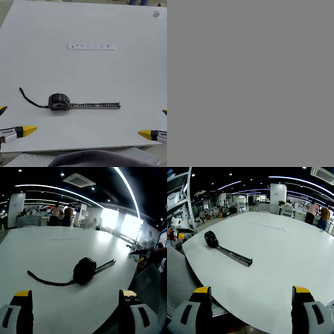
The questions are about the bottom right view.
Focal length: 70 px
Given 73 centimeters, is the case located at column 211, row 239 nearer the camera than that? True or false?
True
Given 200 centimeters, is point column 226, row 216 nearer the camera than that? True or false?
False
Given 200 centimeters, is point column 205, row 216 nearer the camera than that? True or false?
False
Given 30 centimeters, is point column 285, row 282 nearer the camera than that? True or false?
True
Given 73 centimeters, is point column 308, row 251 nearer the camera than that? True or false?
True
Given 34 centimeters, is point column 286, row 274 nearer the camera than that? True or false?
True
